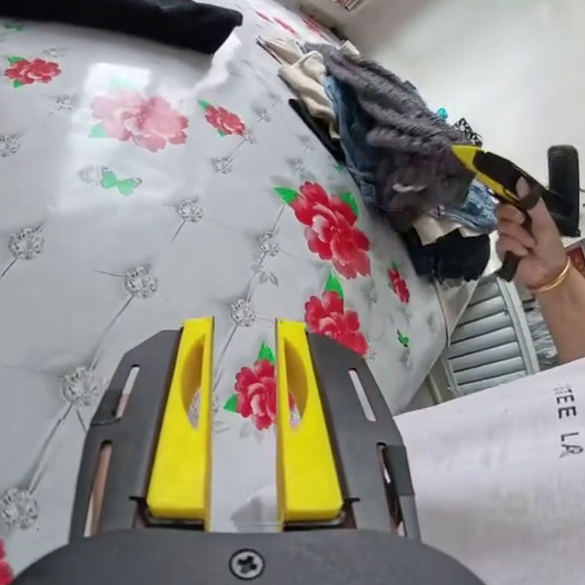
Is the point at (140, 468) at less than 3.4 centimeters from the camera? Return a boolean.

False

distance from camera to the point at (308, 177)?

That's 0.538 meters.

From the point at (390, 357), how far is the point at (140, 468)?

I'd say 0.461 meters.

